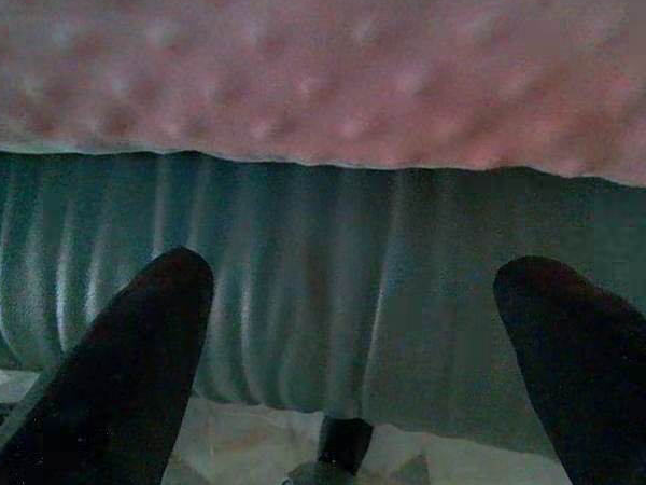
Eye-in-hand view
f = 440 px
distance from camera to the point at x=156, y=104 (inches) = 4.9
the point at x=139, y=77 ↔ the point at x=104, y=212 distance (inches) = 3.1
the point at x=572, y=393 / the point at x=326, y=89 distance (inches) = 3.4
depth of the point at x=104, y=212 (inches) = 7.0
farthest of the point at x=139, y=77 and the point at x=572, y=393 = point at x=139, y=77
